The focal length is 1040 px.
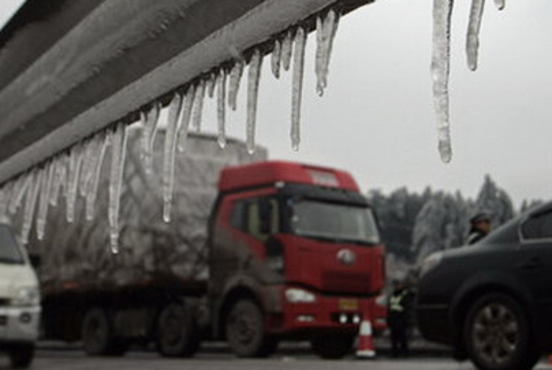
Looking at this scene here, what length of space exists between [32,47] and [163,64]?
55 centimetres

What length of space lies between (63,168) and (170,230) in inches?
550

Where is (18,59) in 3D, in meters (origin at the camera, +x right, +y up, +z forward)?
(-0.62, 0.30, 2.50)

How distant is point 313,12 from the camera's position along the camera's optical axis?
5.34 feet

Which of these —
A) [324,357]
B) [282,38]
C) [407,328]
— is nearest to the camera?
[282,38]

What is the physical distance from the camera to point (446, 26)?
56.4 inches

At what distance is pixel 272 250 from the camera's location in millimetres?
14047

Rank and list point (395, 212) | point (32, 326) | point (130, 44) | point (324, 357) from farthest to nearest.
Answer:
point (395, 212) > point (324, 357) > point (32, 326) > point (130, 44)

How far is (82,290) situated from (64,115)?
15.9 metres

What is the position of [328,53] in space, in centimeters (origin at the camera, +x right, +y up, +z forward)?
(8, 20, 161)

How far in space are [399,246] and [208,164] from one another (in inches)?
846

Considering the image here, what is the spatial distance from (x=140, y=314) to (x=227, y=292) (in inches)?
98.9

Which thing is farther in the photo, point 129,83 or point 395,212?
point 395,212

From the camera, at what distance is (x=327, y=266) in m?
14.3

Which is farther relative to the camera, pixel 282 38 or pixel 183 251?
pixel 183 251

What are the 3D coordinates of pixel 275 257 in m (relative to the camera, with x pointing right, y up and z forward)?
(-0.01, -0.97, 14.02)

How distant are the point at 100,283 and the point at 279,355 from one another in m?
3.39

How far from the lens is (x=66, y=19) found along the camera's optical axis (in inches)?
90.2

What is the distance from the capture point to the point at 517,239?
8.57m

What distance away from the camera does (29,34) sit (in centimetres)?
242

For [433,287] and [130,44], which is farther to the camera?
[433,287]

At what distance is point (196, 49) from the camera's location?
191cm

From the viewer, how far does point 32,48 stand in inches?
95.9
